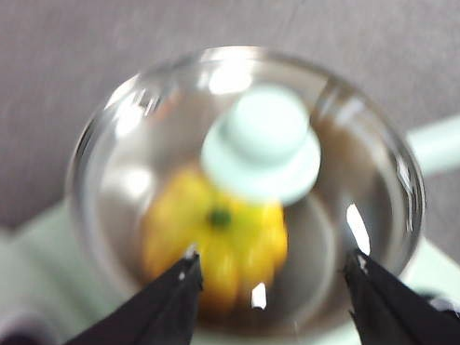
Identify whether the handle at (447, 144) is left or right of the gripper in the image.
right

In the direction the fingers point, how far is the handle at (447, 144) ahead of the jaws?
approximately 13.8cm

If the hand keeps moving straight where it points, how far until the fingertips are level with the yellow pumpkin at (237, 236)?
approximately 8.4cm

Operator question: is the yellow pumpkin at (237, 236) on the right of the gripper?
no

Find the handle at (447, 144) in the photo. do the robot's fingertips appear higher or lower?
lower

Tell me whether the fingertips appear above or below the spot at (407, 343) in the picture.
above

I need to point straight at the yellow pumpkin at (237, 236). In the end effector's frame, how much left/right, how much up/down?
2.0cm to the left; 4.0cm down

